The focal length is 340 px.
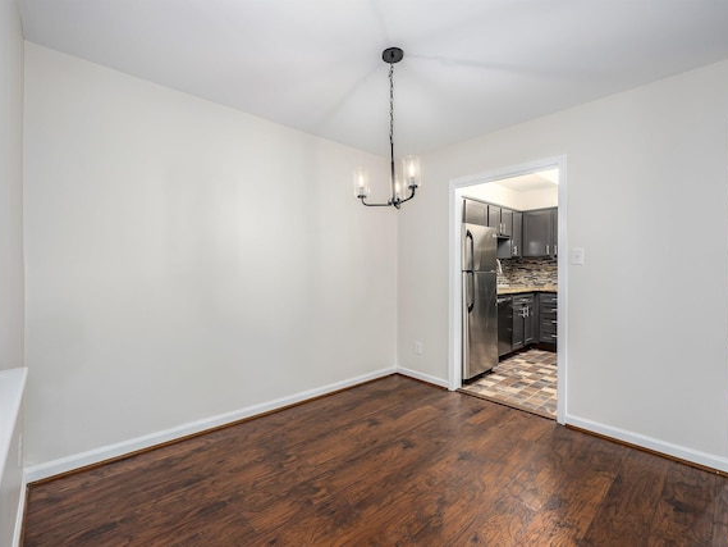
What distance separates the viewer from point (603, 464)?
232cm

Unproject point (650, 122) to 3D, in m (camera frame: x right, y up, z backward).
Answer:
(2.03, 1.07, -2.50)

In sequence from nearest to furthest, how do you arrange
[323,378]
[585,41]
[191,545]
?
[191,545] < [585,41] < [323,378]

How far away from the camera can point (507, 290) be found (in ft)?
17.9

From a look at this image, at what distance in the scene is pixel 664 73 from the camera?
2.38 meters

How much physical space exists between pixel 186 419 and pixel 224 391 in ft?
1.08

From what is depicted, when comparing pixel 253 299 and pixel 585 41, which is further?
pixel 253 299

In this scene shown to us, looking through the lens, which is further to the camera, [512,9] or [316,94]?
[316,94]

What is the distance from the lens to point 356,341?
150 inches

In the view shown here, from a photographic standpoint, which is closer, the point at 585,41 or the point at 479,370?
the point at 585,41

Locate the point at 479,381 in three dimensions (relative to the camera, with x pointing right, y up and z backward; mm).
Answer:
(1332, -1250, -4031)

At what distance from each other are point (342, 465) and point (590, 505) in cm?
143

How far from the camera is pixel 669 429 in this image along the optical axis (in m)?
2.44

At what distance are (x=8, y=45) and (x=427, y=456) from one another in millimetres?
3209

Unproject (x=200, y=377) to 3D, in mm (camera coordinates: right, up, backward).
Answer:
(-1286, -812, -2659)

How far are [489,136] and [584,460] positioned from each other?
9.14 feet

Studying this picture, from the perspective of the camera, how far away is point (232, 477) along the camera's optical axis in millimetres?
2133

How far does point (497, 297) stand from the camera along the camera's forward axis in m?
4.47

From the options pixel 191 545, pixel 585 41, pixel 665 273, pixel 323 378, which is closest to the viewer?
pixel 191 545

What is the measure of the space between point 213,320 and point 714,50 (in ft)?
12.4

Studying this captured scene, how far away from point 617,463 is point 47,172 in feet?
13.4

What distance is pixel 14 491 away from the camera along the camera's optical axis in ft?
4.77

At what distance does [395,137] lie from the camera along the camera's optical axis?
349 centimetres
